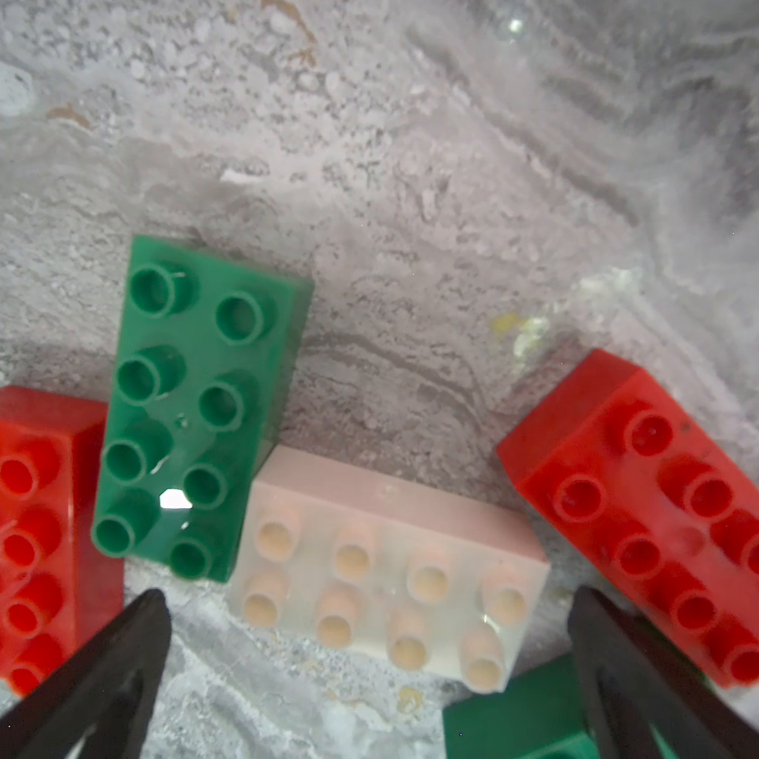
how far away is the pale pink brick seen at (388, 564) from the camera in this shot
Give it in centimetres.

8.9 cm

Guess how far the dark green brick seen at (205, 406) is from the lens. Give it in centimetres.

8.1 cm

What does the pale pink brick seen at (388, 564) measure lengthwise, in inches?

2.4 in

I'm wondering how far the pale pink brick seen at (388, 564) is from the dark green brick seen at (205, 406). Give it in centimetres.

4.8 cm

